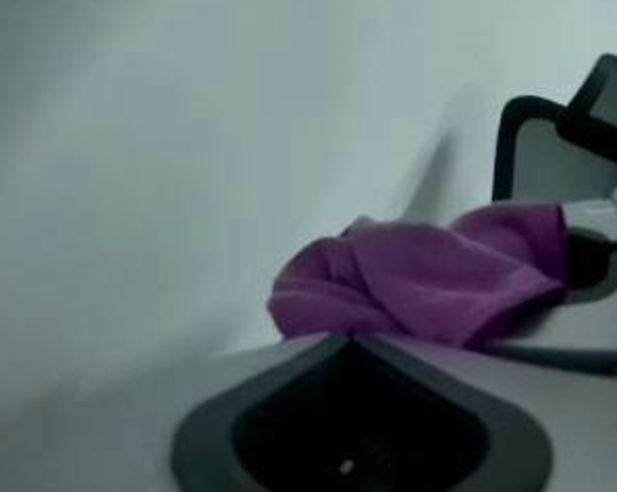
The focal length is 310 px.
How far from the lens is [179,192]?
35.0 centimetres

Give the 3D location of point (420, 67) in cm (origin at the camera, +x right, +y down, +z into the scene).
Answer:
(18.0, -28.4, 43.2)

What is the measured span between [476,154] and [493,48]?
0.23 m

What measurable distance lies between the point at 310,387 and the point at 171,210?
320mm

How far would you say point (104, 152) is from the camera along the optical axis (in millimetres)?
291

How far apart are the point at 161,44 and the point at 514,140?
0.59m

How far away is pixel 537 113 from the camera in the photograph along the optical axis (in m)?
0.46

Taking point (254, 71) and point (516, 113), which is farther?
point (516, 113)

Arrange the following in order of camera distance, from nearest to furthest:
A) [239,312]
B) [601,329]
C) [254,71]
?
[601,329], [254,71], [239,312]

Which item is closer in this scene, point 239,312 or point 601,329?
point 601,329

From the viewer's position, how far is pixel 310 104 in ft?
1.24

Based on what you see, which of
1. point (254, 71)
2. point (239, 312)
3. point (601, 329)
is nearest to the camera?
point (601, 329)

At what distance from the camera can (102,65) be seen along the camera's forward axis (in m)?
0.25

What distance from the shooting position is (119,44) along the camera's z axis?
0.25 m

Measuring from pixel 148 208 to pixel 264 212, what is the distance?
0.486 feet

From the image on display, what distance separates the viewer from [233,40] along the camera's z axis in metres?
0.30

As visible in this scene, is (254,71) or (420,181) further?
(420,181)

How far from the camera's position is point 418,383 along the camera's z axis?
3.11 inches

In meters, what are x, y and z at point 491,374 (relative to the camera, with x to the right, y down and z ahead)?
(0.048, 0.036, 0.076)

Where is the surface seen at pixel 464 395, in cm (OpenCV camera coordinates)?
(3.6, 3.7, 6.9)

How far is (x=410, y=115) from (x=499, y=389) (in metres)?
0.48

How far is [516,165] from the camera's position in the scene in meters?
0.50

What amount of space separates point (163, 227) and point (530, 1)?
0.91 m
